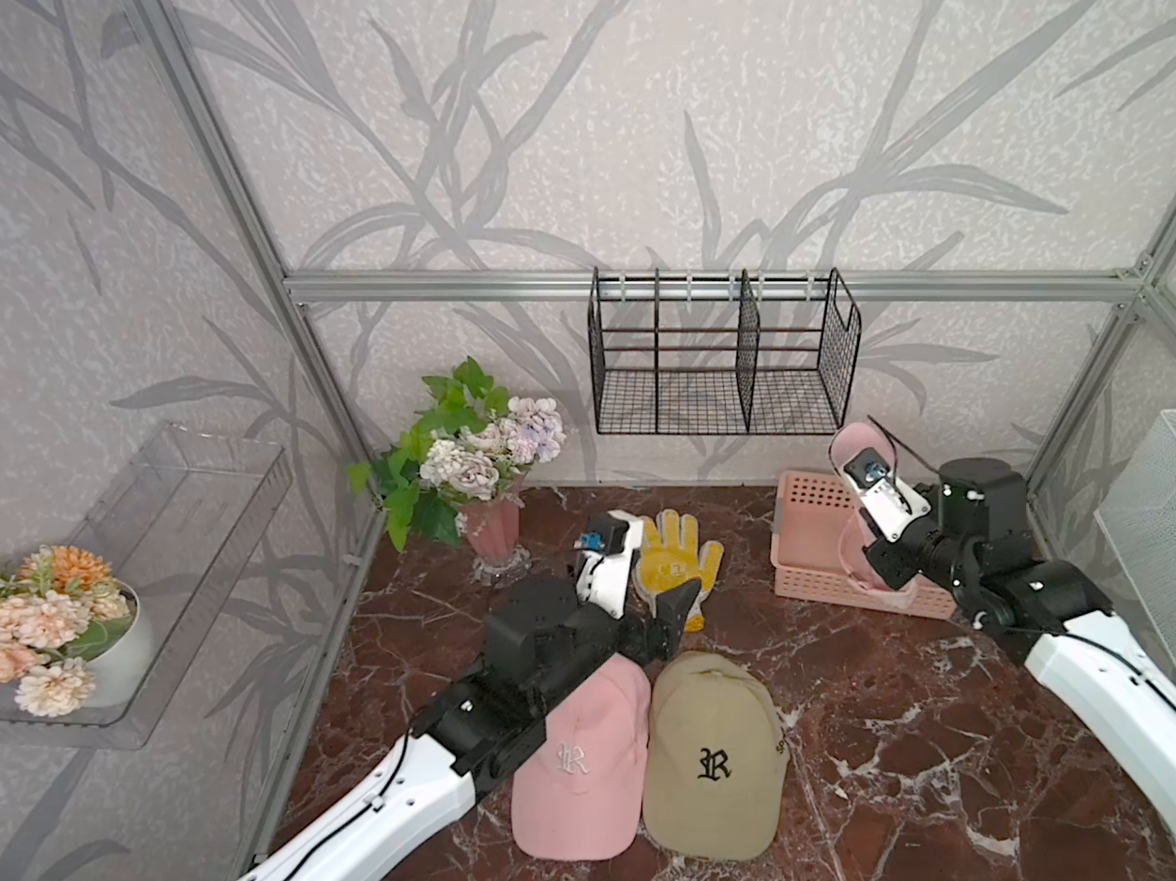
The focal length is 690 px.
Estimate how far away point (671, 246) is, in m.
0.943
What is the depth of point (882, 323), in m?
1.040
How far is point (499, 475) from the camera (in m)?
0.854
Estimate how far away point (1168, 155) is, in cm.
85.3
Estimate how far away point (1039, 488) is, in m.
1.247
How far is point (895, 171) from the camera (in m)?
0.877
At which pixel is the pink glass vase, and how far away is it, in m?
(501, 560), 1.071 m
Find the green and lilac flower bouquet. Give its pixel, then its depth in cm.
(472, 442), 86.6 cm
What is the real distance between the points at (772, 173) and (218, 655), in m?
0.924
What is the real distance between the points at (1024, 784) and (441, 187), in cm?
107.1
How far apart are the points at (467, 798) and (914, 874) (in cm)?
57.6
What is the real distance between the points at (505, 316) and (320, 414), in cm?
35.0
